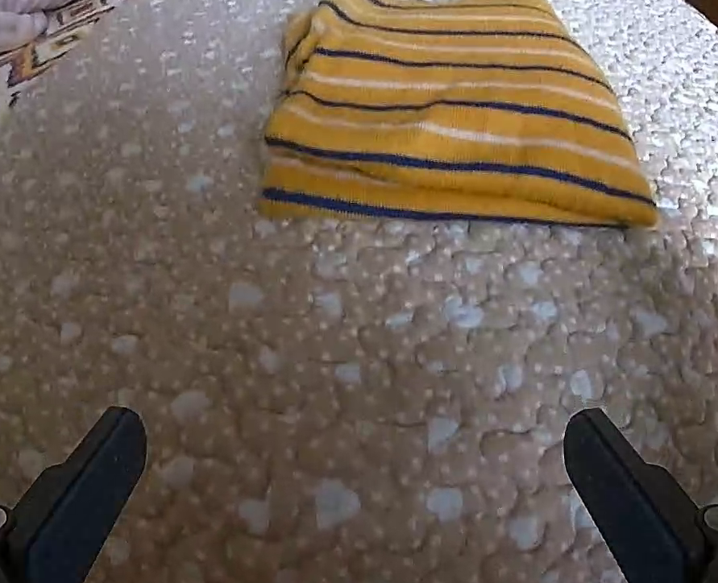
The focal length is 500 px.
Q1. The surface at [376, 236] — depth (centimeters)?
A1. 25.3 centimeters

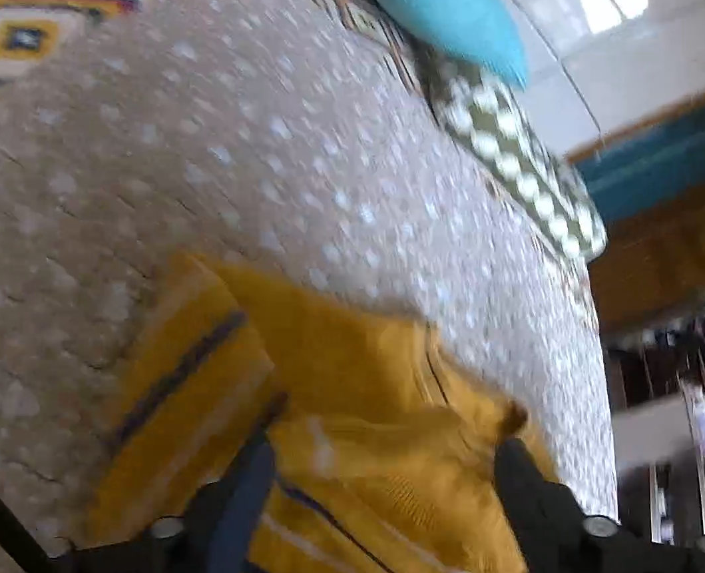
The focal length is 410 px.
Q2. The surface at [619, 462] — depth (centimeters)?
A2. 144.4 centimeters

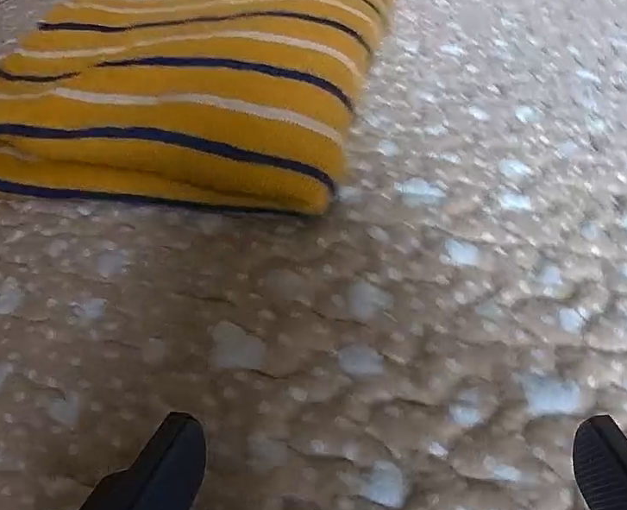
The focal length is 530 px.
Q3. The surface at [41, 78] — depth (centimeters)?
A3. 23.4 centimeters

